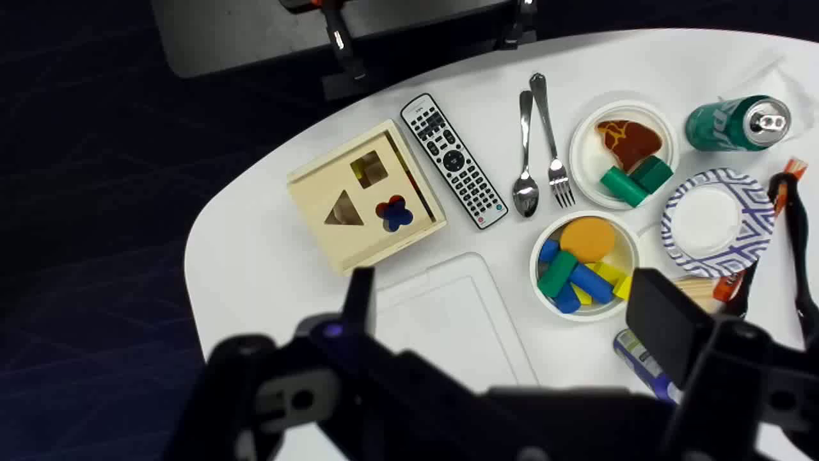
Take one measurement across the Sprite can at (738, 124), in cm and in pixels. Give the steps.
Real span ≈ 6.0 cm
Opposite edges: (738, 98), (738, 150)
Span in pixels = 150 - 98 = 52 px
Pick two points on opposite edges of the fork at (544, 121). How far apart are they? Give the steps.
Real span ≈ 19.4 cm
Opposite edges: (533, 74), (565, 207)
Span in pixels = √((565 - 533)² + (207 - 74)²) = 137 px
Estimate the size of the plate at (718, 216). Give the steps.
Real span ≈ 15.1 cm
Opposite edges: (684, 182), (750, 264)
Span in pixels = √((750 - 684)² + (264 - 182)²) = 105 px
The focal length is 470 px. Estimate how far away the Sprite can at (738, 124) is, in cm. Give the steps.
Depth = focal length × real span / span in pixels = 470 × 6.0 / 52 = 54.2 cm
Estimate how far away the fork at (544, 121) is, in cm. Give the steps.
Depth = focal length × real span / span in pixels = 470 × 19.4 / 137 = 66.6 cm
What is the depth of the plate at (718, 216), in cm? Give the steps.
Depth = focal length × real span / span in pixels = 470 × 15.1 / 105 = 67.6 cm
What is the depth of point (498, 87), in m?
0.662
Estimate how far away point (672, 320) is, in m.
0.134
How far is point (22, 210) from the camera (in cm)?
153.2
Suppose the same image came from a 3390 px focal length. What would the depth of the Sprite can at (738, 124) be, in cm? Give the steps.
Depth = focal length × real span / span in pixels = 3390 × 6.0 / 52 = 391.2 cm
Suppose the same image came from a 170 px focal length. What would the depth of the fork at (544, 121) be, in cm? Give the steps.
Depth = focal length × real span / span in pixels = 170 × 19.4 / 137 = 24.1 cm
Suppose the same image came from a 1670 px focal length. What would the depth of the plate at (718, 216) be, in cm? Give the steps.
Depth = focal length × real span / span in pixels = 1670 × 15.1 / 105 = 240.2 cm
